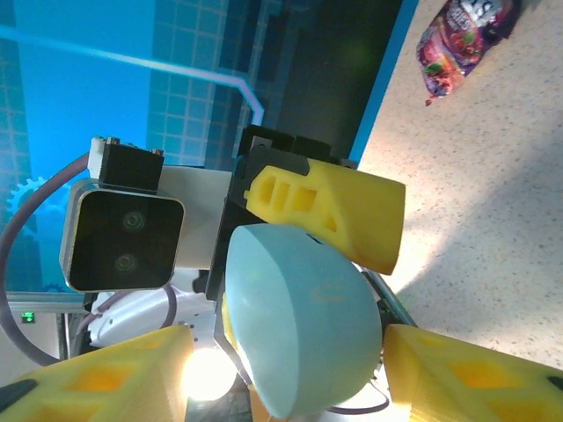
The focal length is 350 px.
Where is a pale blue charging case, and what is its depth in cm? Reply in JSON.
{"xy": [305, 320], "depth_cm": 7.3}
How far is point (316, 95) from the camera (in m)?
0.669
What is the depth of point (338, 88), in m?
0.672
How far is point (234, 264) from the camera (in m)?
0.100
